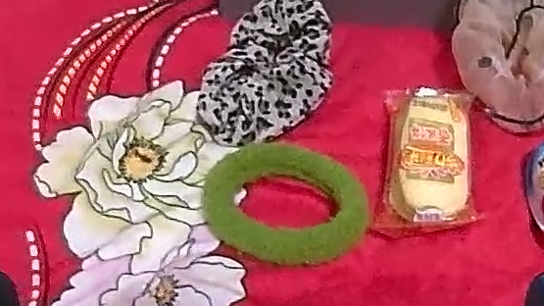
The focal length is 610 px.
If the sheer brown scrunchie @ (518, 51) were pushed directly away from the centre of the photo, which way would it move in the image, right or left?
a. left b. right

b

Which way should the sheer brown scrunchie @ (518, 51) slide to reach the farther side edge of the photo, left or right?
a. left b. right

a

